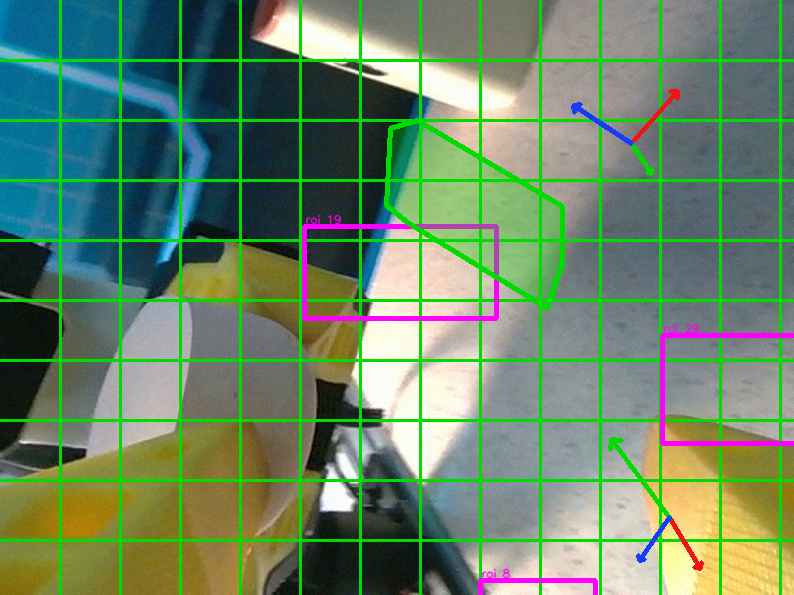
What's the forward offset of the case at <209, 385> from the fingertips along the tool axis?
Looks like 0.7 cm.
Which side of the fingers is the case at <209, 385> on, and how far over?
From here, 3.7 cm left.
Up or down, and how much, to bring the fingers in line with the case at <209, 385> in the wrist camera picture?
Looks like 0.5 cm up.
